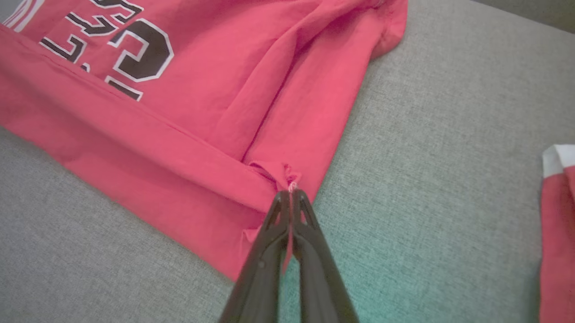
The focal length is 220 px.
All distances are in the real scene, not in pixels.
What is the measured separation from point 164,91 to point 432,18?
230 mm

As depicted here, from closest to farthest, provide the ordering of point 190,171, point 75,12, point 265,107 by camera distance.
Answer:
1. point 190,171
2. point 265,107
3. point 75,12

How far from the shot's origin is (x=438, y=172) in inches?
5.22

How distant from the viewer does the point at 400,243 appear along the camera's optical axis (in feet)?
0.40

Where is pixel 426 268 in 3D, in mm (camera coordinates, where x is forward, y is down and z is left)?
(117, 48, -75)

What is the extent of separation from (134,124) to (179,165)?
0.126ft

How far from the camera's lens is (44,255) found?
0.14m

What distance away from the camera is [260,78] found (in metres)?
0.14

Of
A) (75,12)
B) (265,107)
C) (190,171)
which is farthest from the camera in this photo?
(75,12)

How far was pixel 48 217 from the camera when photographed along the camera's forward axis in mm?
145

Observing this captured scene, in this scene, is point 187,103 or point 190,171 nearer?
point 190,171

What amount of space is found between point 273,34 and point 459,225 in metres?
0.17

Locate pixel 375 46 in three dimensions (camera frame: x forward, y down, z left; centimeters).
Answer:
(15.6, -9.5, -6.3)

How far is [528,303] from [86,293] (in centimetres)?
25.2

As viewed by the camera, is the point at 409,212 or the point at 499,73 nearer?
the point at 409,212

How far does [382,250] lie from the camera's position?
121 mm

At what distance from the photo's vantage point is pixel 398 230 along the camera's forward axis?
0.12m

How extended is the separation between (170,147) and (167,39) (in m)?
0.10

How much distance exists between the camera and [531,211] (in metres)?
0.12

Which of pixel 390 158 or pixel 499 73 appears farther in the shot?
pixel 499 73

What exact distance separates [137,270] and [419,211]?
6.63 inches

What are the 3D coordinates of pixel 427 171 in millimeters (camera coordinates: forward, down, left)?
(133, -5, -85)

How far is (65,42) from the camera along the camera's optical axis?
0.18 meters
